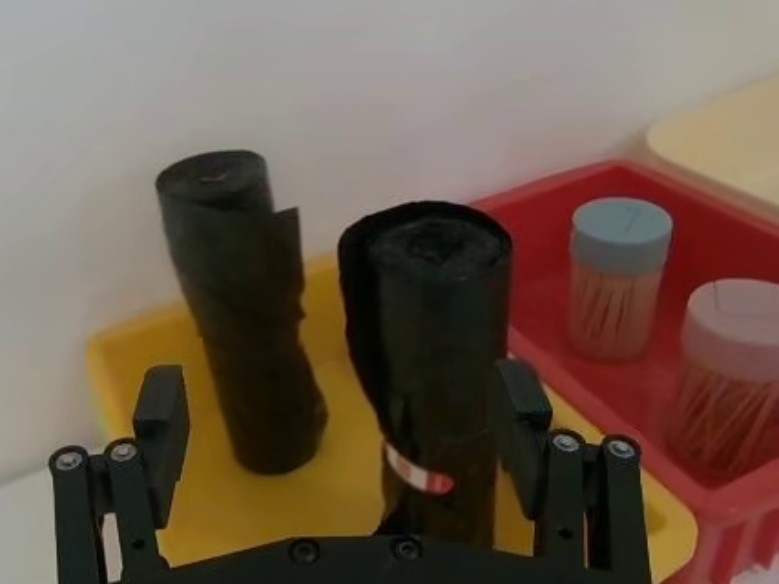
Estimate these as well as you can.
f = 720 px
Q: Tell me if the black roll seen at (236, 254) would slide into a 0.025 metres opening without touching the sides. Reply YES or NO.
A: NO
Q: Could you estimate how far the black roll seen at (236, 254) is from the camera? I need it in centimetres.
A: around 28.8 centimetres
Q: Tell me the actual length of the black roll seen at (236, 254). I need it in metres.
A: around 0.162 metres
